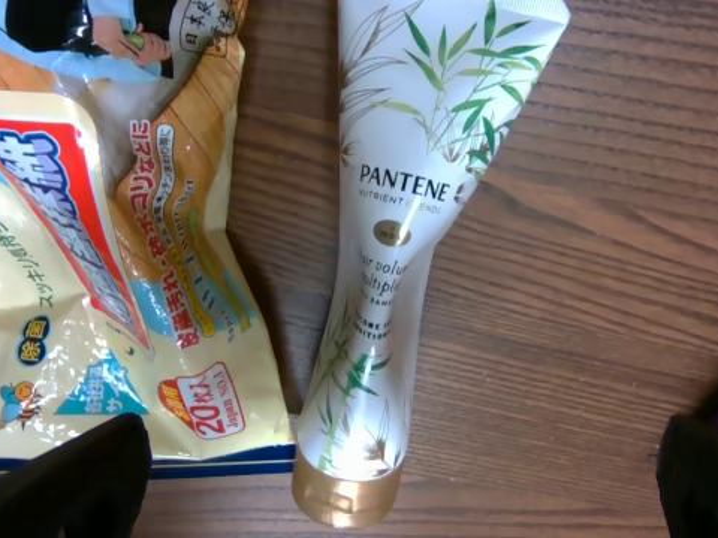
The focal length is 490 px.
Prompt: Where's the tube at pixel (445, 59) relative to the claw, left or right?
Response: right

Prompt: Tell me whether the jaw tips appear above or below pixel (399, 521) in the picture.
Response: above

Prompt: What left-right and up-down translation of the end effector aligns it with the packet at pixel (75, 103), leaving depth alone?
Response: left: 8.8 cm; up: 5.5 cm

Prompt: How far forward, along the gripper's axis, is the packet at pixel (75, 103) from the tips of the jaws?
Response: about 6.9 cm

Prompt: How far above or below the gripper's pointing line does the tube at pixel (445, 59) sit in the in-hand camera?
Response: up: 6.5 cm

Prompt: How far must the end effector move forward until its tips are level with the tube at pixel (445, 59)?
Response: about 9.6 cm

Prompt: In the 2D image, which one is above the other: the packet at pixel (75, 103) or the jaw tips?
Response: the packet at pixel (75, 103)

